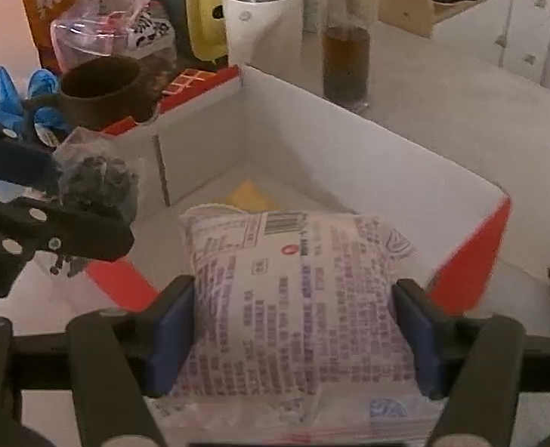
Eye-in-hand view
In terms of distance from the camera, does the spot at (454, 358) exceed the spot at (409, 38)?
No
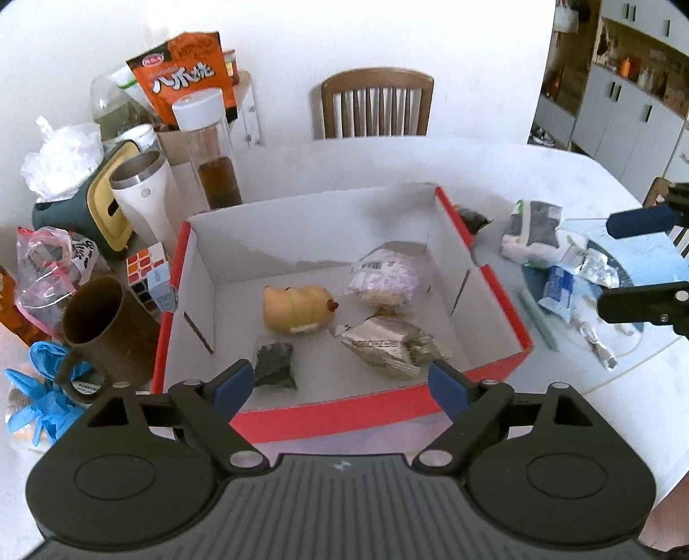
In terms of distance from the camera, does the spot at (376, 350) exceed the spot at (556, 76)?
No
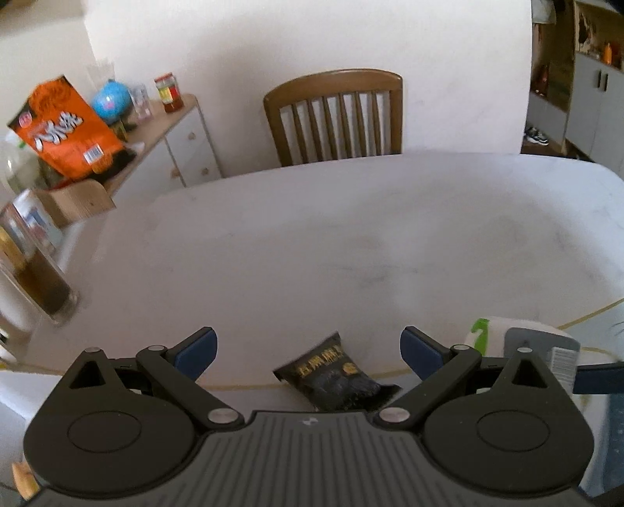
In terms of distance from the camera, does the spot at (341, 44) exceed the spot at (442, 211)?
Yes
